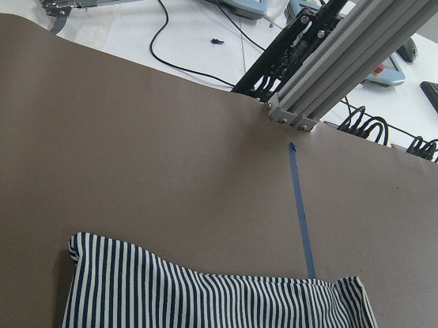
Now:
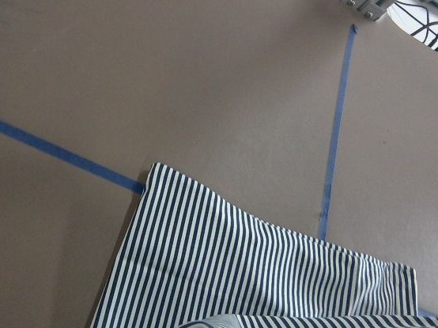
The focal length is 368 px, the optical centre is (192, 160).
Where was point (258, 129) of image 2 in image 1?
[236, 323]
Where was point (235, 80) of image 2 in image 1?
[193, 266]
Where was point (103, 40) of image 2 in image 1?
[19, 285]
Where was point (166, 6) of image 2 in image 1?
[90, 200]
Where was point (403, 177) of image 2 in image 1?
[394, 305]
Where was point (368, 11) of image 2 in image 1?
[301, 125]
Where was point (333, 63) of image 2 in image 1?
[286, 196]
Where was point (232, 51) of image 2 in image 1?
[180, 229]
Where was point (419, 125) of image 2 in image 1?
[385, 232]
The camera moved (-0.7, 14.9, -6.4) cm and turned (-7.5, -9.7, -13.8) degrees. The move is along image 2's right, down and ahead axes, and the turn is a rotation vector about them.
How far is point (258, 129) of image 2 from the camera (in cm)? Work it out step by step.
In image 1: (236, 323)
Lens distortion: small
Corrected for the turn = (236, 323) rotated by (7.5, 9.7, 13.8) degrees = (263, 285)
Disparity in y = 285 - 129 = 156 px
Pixels from centre = 285 - 160 = 125 px
Depth = (focal length × move down - pixels from centre × move ahead) / disparity = (368 × 14.9 - 125 × (-6.4)) / 156 = (5483.2 - (-800)) / 156 = 6283.2 / 156 = 40.3 cm
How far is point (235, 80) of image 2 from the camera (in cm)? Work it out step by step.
In image 1: (193, 266)
Lens distortion: small
Corrected for the turn = (193, 266) rotated by (7.5, 9.7, 13.8) degrees = (235, 221)
Disparity in y = 221 - 80 = 141 px
Pixels from centre = 221 - 160 = 61 px
Depth = (focal length × move down - pixels from centre × move ahead) / disparity = (368 × 14.9 - 61 × (-6.4)) / 141 = (5483.2 - (-390.4)) / 141 = 5873.6 / 141 = 41.7 cm
